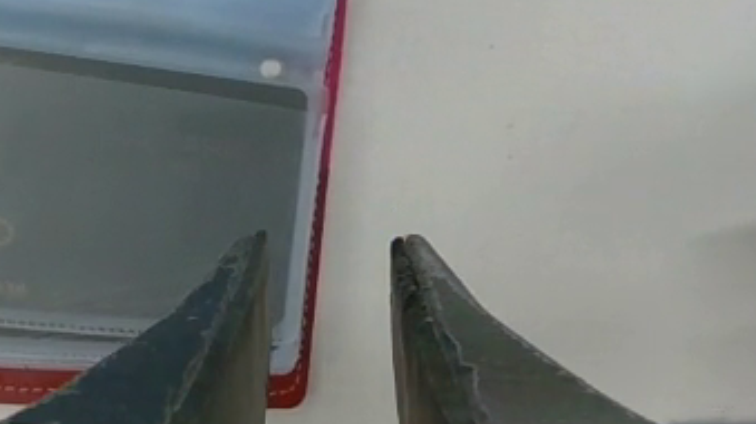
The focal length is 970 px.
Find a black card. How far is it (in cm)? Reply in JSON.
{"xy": [83, 172], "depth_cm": 20.4}
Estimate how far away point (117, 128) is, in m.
0.206
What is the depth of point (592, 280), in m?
0.254
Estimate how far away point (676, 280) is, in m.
0.262
